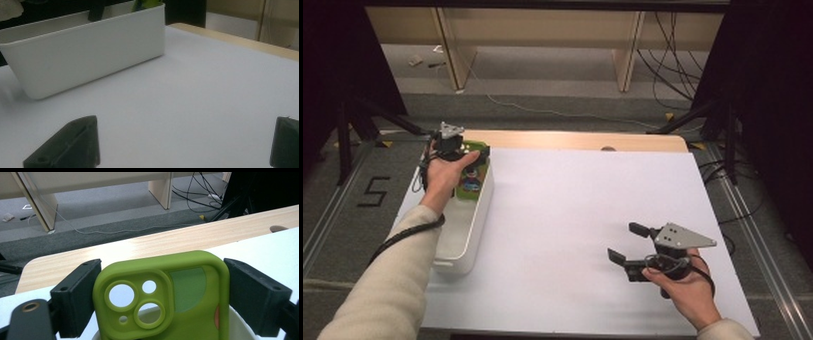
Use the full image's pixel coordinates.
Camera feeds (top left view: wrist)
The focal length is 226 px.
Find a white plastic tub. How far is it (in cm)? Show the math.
Position in the image: (84, 46)
Endpoints: (10, 66), (164, 32)
Apparent size = √((164 - 10)² + (66 - 32)²) = 158 px
Actual size ≈ 25.6 cm
Distance = focal length × actual size / apparent size = 226 × 25.6 / 158 = 36.6 cm
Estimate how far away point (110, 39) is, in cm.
36.9
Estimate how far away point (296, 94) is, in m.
0.312
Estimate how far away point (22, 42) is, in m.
0.300
